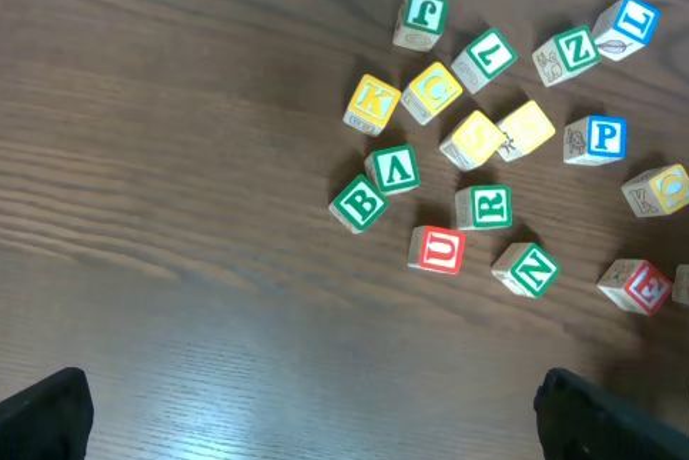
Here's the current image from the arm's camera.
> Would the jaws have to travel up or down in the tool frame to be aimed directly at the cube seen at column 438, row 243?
down
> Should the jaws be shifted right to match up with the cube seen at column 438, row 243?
yes
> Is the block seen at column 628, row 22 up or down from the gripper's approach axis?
up
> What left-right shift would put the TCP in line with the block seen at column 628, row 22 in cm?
right by 24.0 cm
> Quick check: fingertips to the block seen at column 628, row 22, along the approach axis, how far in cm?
approximately 31.1 cm
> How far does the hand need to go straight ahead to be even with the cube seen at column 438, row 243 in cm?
approximately 22.1 cm
